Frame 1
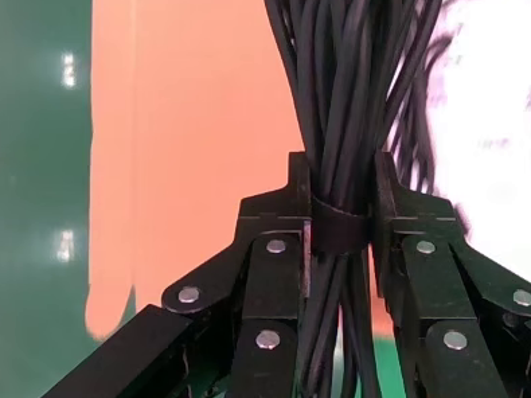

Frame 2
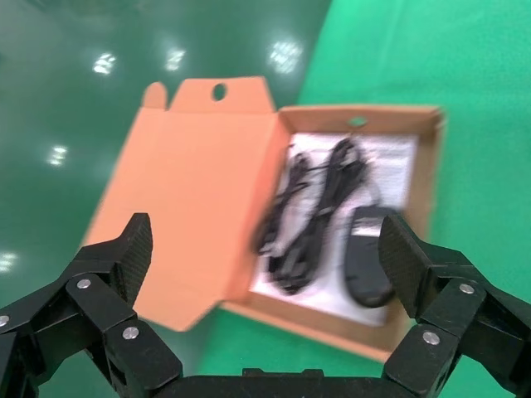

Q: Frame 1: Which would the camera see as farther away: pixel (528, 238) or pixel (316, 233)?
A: I'd go with pixel (528, 238).
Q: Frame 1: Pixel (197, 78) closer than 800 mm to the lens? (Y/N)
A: Y
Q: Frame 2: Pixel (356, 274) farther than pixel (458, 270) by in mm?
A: By about 247 mm.
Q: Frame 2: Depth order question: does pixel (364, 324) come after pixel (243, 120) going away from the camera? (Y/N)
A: N
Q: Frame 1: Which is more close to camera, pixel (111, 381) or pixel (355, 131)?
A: Pixel (111, 381), I think.
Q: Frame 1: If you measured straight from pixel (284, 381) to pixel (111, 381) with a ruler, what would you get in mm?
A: About 26 mm, straight-line.
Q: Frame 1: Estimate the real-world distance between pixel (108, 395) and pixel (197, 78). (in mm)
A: approx 385 mm
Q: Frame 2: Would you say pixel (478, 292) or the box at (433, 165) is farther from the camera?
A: Farther: the box at (433, 165)
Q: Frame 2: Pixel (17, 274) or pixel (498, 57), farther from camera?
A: Farther: pixel (17, 274)
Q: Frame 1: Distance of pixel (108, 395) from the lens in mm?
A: 89 mm, roughly.
